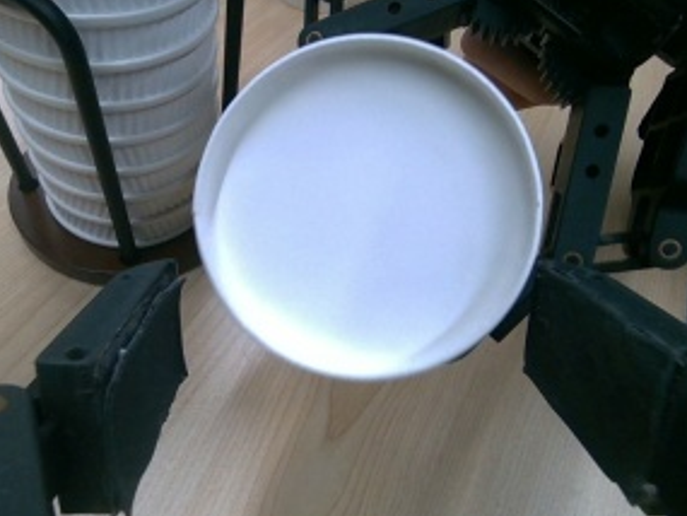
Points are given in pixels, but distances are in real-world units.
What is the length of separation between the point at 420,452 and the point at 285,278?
0.148 metres

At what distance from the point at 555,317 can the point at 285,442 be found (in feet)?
0.466

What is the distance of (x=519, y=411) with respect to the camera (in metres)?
0.227

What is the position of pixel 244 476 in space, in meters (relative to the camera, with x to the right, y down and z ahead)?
(-0.037, 0.080, 0.189)

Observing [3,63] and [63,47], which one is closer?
[63,47]

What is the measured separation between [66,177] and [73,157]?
0.045 ft

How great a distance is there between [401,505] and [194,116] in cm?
16.3

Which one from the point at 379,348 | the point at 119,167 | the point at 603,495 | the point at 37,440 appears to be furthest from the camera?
the point at 603,495

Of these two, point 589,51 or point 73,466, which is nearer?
point 73,466

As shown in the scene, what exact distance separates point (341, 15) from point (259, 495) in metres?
0.160

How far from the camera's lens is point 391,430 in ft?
0.690

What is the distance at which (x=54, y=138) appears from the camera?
0.173m

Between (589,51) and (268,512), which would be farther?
(268,512)

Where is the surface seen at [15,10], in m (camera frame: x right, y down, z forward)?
(-0.091, -0.068, 0.137)

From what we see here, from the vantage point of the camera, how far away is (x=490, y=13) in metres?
0.139

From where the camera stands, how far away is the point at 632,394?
70 millimetres

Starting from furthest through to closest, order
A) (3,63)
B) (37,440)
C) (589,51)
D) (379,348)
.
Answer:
(3,63), (589,51), (379,348), (37,440)

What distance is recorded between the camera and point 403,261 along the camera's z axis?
8.3cm

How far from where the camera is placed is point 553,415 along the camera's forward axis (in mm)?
228

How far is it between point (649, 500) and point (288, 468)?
0.479ft

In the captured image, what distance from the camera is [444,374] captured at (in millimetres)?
230

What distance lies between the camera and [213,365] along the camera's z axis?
211 mm

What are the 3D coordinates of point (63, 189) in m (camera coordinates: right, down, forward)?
(-0.109, -0.027, 0.195)
